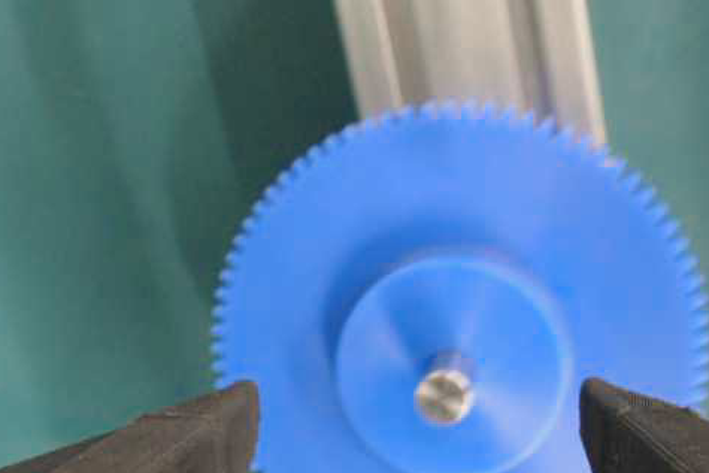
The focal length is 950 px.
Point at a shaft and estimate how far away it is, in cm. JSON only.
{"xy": [444, 397], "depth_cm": 21.1}
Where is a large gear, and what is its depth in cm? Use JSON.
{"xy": [463, 336], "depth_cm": 22.3}
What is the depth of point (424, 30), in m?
0.234
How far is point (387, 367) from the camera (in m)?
0.226
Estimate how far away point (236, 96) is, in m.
0.268
